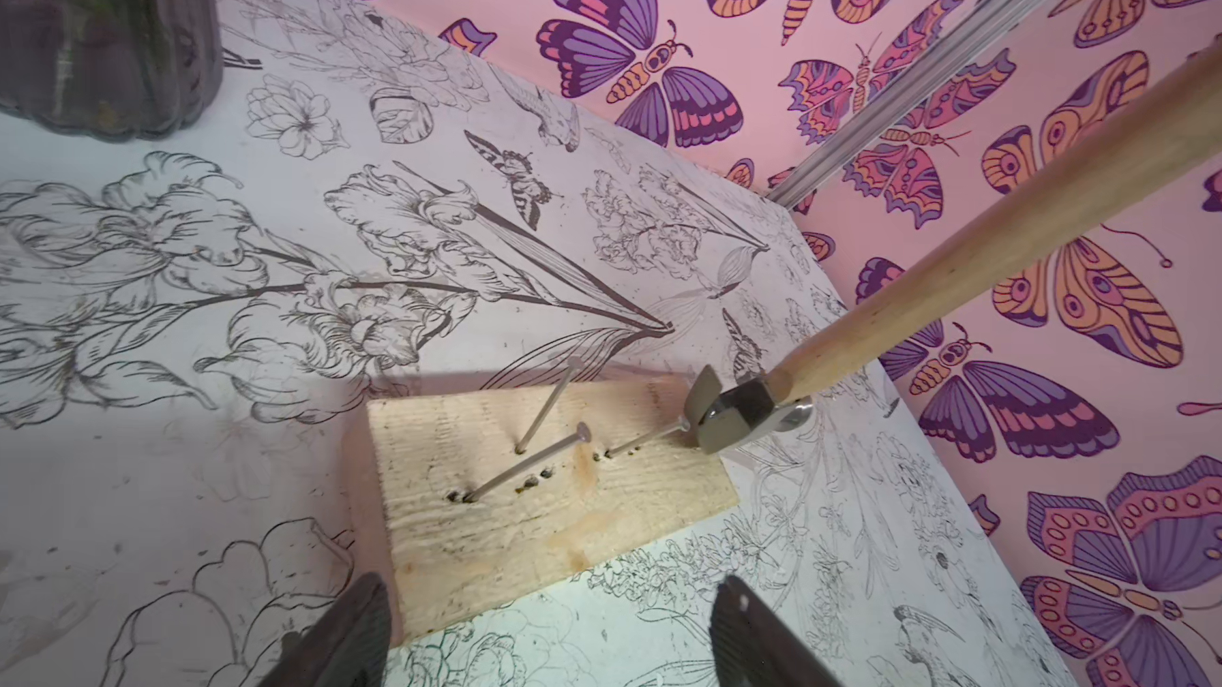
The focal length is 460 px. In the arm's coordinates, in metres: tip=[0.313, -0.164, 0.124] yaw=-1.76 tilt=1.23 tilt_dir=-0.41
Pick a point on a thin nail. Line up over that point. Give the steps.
Thin nail: at (541, 457)
Where the gripper would land: (424, 651)
Gap right in the picture ≈ 0.027 m
Gap up in the picture ≈ 0.059 m
Picture right, in the arm's axes = (cos(yaw), sin(yaw)) = (cos(-1.76), sin(-1.76)) = (-0.188, -0.982)
Picture up, in the arm's axes = (-sin(yaw), cos(yaw)) = (0.982, -0.188)
Move = gap right × picture right + gap up × picture up = 0.027 × (-0.188, -0.982) + 0.059 × (0.982, -0.188) = (0.053, -0.038) m
Target = tip + move = (0.313, -0.164) + (0.053, -0.038) = (0.366, -0.202) m
Distance to move = √(0.053² + (-0.038)²) = 0.065 m
Lined up already (within 0.02 m)? 0.065 ≥ 0.02, so no
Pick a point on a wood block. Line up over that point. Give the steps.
Wood block: at (473, 557)
Where the gripper would land: (424, 651)
Gap right in the picture ≈ 0.013 m
Gap up in the picture ≈ 0.028 m
Picture right, in the arm's axes = (cos(yaw), sin(yaw)) = (cos(-1.76), sin(-1.76)) = (-0.188, -0.982)
Picture up, in the arm's axes = (-sin(yaw), cos(yaw)) = (0.982, -0.188)
Move = gap right × picture right + gap up × picture up = 0.013 × (-0.188, -0.982) + 0.028 × (0.982, -0.188) = (0.025, -0.018) m
Target = tip + move = (0.313, -0.164) + (0.025, -0.018) = (0.338, -0.182) m
Distance to move = √(0.025² + (-0.018)²) = 0.031 m
Lined up already (within 0.02 m)? 0.031 ≥ 0.02, so no
